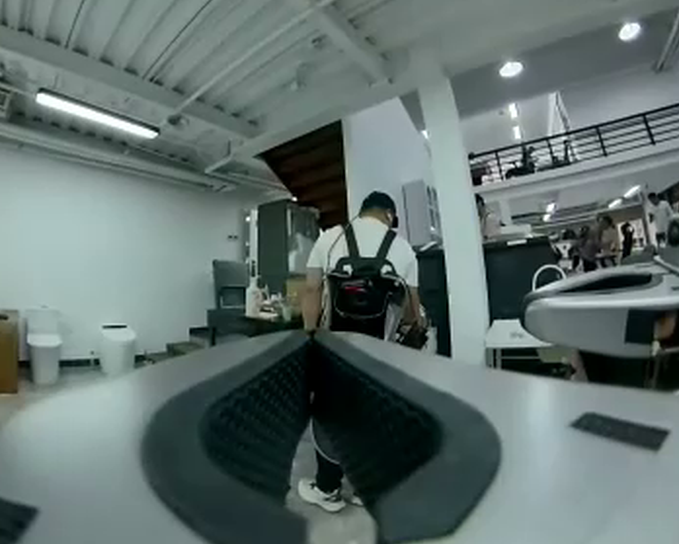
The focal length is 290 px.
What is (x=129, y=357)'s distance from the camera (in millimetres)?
2836

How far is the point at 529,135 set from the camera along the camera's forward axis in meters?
6.766

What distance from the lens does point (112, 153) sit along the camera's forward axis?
2.715 metres

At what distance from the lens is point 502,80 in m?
5.272

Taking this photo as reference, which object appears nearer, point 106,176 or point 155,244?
point 106,176

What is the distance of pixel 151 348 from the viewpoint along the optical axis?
3.489m

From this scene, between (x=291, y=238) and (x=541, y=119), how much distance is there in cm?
782.4

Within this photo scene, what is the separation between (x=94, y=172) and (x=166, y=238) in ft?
4.254

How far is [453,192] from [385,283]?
1.038 m

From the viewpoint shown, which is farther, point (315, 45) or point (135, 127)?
point (135, 127)

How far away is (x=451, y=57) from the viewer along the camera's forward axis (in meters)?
1.735

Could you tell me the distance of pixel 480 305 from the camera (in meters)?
1.839

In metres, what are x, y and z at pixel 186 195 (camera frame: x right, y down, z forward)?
(-2.230, -1.030, 3.840)

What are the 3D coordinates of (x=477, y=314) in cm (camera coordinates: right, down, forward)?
(85.7, 29.2, 184.4)

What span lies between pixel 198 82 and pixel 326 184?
6.531 ft

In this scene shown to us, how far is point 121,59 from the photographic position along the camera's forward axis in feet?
5.113

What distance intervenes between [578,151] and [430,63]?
6.824 m

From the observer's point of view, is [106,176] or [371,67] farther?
[106,176]

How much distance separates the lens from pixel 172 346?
3.672 m

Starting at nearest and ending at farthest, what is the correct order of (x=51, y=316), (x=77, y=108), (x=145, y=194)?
1. (x=77, y=108)
2. (x=51, y=316)
3. (x=145, y=194)

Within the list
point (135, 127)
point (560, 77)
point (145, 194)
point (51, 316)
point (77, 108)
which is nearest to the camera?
point (77, 108)

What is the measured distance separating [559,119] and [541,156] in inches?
54.58

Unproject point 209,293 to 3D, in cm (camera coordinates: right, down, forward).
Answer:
(-191.4, 38.2, 424.0)
